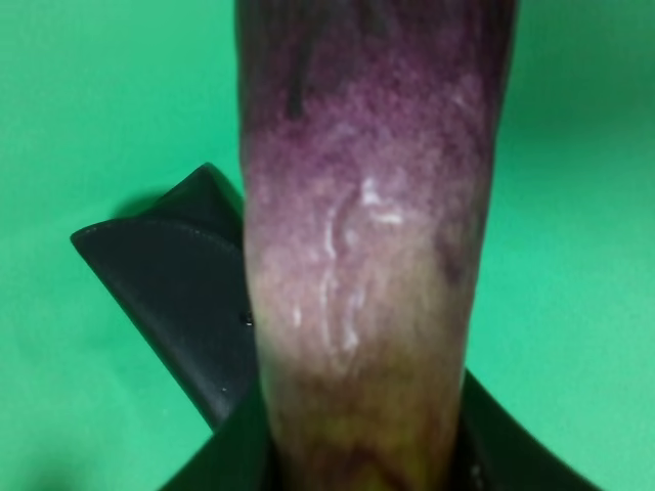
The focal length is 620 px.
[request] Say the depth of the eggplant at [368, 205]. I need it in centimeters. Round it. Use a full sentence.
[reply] The estimated depth of the eggplant at [368, 205] from the camera is 7 centimeters.
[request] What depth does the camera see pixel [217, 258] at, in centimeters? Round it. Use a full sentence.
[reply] The estimated depth of pixel [217, 258] from the camera is 17 centimeters.
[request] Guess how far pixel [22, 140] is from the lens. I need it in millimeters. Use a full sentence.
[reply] The distance from the camera to pixel [22, 140] is 177 millimeters.
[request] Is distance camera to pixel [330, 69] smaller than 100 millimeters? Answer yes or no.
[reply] yes
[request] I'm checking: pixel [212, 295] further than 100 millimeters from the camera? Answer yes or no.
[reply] yes
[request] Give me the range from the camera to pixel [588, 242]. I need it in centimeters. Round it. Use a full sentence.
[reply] The camera sees pixel [588, 242] at a depth of 19 centimeters.
